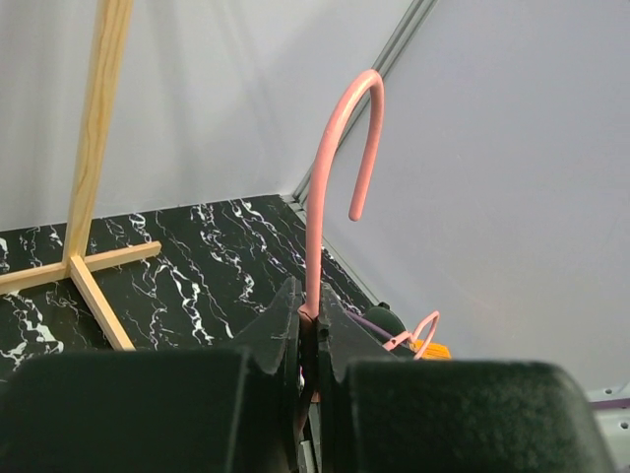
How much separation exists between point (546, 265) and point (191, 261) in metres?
0.657

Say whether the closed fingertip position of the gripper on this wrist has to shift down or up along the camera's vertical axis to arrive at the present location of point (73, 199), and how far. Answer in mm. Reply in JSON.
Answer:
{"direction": "up", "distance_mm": 68}

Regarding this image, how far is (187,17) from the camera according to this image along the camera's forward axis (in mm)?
484

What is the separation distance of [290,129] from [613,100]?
56.9cm

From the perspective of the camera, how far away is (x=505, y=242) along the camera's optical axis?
0.755 meters

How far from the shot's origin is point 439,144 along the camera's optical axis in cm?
79.8

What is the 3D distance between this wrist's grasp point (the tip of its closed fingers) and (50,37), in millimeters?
445

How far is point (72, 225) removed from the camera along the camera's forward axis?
48.0 cm

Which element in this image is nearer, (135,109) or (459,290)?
(135,109)

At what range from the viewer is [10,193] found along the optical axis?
50.5 cm

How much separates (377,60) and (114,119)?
1.810 ft

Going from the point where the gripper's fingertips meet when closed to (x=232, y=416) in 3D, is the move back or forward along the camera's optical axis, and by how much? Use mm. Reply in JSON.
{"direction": "back", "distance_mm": 115}

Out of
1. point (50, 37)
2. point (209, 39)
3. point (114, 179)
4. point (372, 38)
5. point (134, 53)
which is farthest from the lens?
point (372, 38)

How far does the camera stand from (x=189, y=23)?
1.615 ft

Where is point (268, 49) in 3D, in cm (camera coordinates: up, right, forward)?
(30.4, -7.7, 61.0)

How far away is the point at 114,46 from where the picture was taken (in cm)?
36.1

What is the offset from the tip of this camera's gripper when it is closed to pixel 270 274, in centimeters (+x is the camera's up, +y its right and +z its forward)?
(-4.8, -8.9, 60.7)

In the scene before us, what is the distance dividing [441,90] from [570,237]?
1.228 feet

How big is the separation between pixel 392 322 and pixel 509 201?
326mm

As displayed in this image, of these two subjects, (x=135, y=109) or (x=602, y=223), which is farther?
(x=602, y=223)

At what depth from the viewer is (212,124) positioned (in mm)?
652

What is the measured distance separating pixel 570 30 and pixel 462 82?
0.184 m

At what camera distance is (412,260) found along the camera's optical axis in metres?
0.884

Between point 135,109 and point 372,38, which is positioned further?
point 372,38

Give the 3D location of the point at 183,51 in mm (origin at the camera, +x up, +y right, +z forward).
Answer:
(255, -180, 516)

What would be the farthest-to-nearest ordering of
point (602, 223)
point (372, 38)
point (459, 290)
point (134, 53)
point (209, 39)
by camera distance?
point (459, 290)
point (372, 38)
point (602, 223)
point (209, 39)
point (134, 53)

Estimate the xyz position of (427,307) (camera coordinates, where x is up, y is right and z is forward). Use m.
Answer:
(-0.156, 0.257, 0.884)
